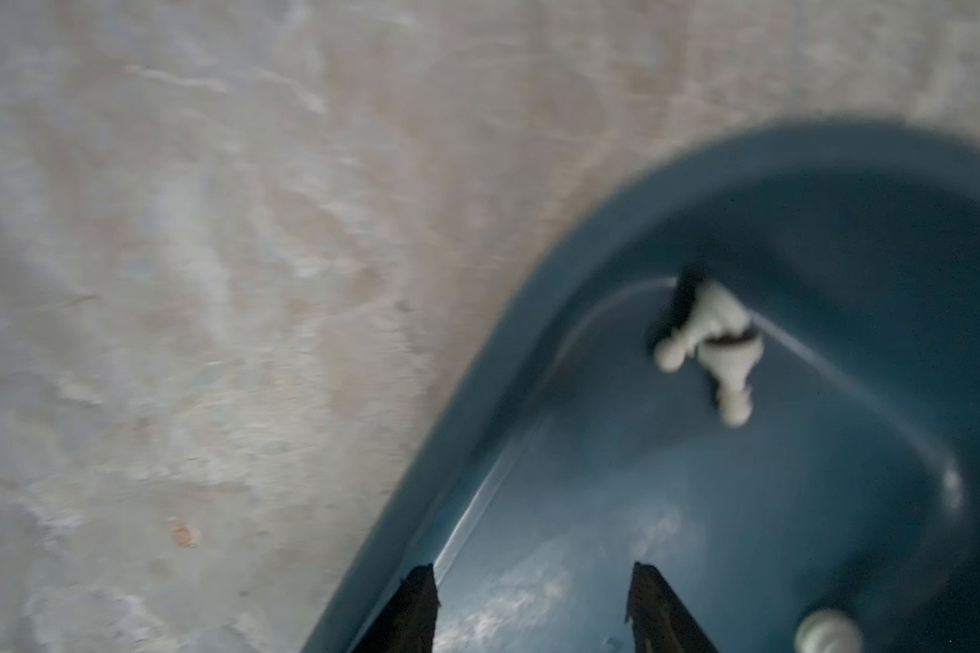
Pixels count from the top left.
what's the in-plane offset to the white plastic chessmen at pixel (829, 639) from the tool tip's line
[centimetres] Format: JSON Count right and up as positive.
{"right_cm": 9.8, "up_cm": -4.6}

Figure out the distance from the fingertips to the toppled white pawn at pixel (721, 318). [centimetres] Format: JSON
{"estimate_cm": 8.5}

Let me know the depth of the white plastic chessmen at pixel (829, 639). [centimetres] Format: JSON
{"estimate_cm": 12.9}

